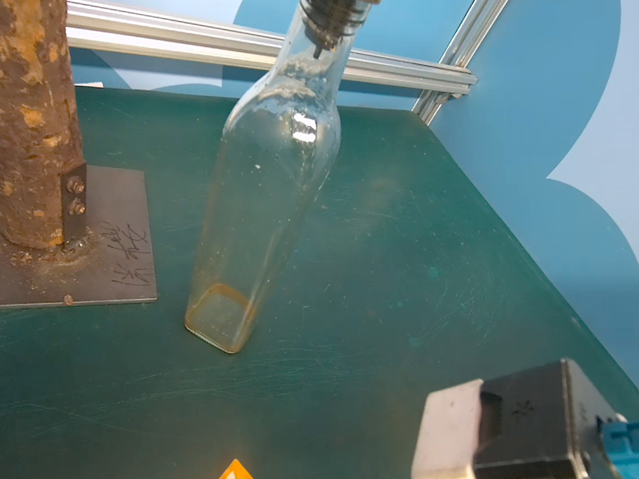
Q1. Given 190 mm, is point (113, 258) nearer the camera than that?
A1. nope

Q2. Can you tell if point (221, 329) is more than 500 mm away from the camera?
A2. nope

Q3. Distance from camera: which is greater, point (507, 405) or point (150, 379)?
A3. point (150, 379)

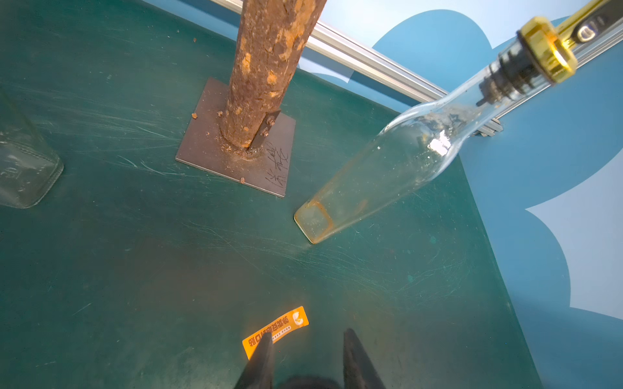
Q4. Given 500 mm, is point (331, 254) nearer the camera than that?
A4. yep

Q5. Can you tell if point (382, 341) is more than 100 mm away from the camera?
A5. yep

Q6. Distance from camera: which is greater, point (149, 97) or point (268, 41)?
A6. point (149, 97)

